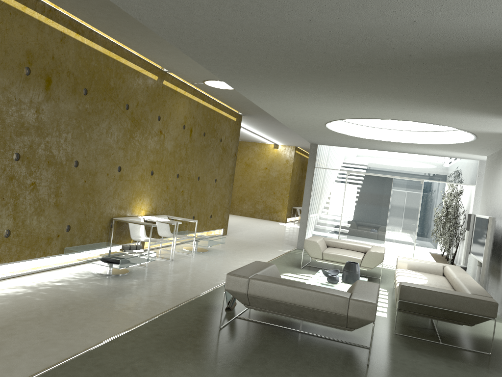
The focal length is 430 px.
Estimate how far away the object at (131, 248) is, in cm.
630.7
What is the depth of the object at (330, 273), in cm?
680.2
